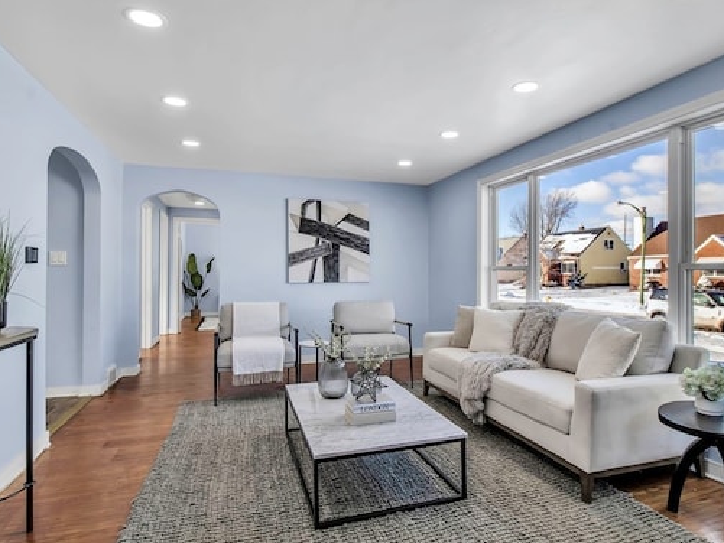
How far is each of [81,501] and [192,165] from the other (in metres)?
3.72

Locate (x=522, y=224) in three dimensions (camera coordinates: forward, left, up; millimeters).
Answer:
(4360, -1635, 475)

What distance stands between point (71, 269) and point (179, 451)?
2262 mm

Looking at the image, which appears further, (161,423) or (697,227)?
(161,423)

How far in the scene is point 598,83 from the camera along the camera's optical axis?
2.77 m

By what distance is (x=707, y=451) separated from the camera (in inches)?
97.1

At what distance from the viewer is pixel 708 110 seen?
2.51m

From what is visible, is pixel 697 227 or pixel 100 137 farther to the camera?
pixel 100 137

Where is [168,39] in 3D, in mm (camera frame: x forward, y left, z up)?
(2361, 1013, 1217)

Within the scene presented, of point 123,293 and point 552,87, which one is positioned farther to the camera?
point 123,293

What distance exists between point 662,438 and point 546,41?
7.37 feet

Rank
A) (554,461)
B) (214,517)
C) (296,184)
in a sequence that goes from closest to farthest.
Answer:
(214,517) → (554,461) → (296,184)

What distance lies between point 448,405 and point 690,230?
2.27 meters

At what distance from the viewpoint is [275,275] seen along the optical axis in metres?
5.49

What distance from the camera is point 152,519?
6.84 feet

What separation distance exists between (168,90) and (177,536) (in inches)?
105

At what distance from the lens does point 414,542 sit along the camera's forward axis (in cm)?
186

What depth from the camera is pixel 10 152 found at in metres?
2.54

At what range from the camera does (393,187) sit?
5.99 m

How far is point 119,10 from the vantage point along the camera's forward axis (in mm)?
2118

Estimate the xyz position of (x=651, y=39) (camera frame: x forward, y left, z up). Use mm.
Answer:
(2251, -1523, 1219)

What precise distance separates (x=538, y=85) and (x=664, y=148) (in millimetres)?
973

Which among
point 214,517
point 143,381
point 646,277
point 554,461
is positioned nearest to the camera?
point 214,517
